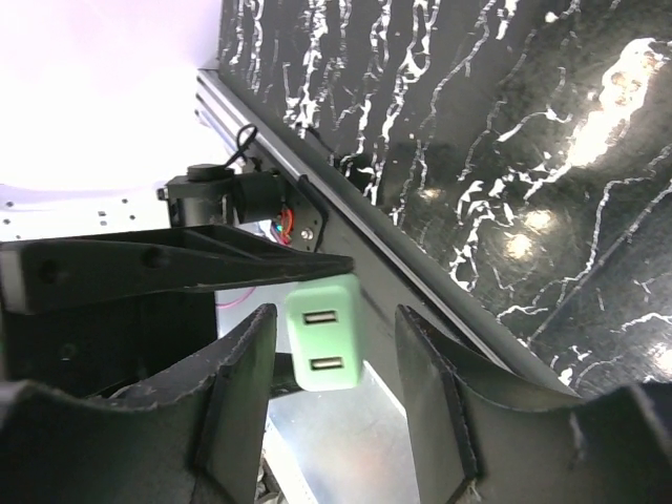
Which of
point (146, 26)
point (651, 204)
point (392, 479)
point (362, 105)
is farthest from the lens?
point (146, 26)

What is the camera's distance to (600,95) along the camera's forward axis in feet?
0.783

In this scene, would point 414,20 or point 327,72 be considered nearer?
point 414,20

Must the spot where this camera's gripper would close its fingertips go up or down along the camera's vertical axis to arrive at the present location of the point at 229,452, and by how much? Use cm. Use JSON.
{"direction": "down", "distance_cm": 2.1}

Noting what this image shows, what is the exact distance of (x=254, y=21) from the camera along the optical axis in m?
0.520

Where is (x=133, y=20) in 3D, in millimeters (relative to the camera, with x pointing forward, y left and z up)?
(588, 298, 341)

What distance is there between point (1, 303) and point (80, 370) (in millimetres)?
37

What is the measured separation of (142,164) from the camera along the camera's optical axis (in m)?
0.740

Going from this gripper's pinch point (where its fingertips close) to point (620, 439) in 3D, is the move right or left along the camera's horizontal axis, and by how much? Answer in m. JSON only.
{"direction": "right", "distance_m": 0.025}

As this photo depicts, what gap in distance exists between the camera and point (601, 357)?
0.883 feet

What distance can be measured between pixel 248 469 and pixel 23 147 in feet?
2.365

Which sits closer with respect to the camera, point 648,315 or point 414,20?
point 648,315

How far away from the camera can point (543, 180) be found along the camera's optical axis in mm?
275

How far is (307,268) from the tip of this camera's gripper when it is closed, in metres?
0.028

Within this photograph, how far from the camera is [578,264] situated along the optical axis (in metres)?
0.268

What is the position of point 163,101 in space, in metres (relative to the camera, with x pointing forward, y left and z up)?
(0.688, 0.298, 0.262)

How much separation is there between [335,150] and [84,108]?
1.461 ft

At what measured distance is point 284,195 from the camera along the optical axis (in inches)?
20.52

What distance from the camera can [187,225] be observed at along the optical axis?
441mm

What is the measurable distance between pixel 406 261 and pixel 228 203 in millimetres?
210

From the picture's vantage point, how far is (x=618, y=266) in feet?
0.818

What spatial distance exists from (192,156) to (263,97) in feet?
0.995

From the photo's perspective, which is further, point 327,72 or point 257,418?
point 327,72

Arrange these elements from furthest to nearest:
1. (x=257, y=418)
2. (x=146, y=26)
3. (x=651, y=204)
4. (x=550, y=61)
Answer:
(x=146, y=26) → (x=550, y=61) → (x=651, y=204) → (x=257, y=418)

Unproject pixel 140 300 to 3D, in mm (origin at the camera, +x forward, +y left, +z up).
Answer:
(175, 85, -19)

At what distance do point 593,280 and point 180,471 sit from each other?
0.904 ft

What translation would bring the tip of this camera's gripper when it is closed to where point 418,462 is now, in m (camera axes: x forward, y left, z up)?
(-0.045, -0.022, -0.033)
